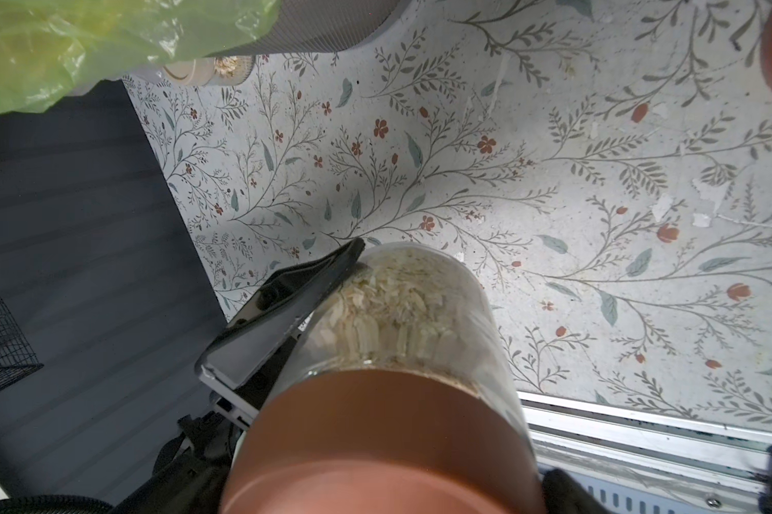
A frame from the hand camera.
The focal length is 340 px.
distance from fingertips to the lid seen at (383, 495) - 1.1 in.
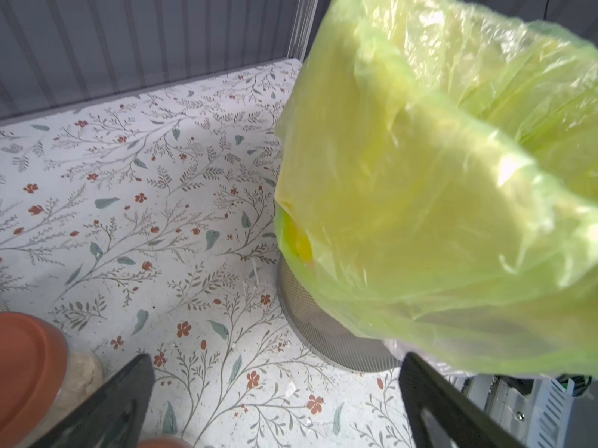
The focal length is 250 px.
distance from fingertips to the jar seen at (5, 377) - 7.4 in.
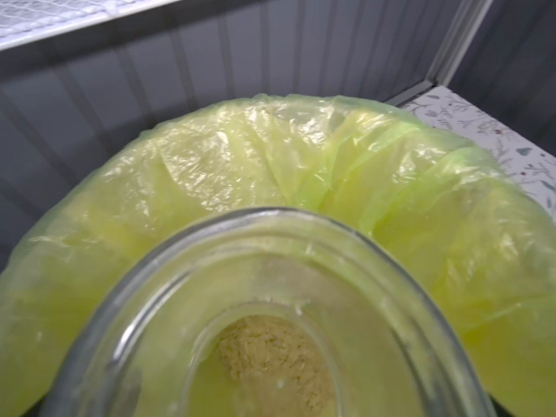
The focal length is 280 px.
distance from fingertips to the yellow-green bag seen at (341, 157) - 5.2 in.
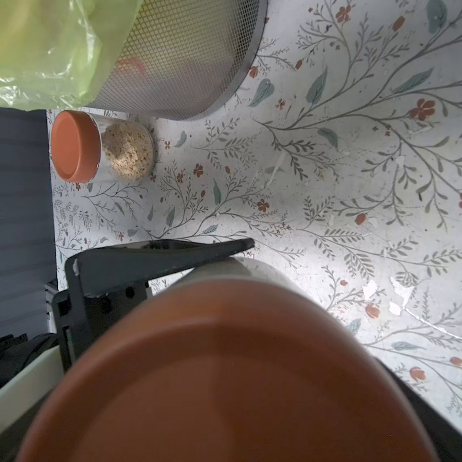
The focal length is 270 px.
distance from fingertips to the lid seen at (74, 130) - 12.9 in.
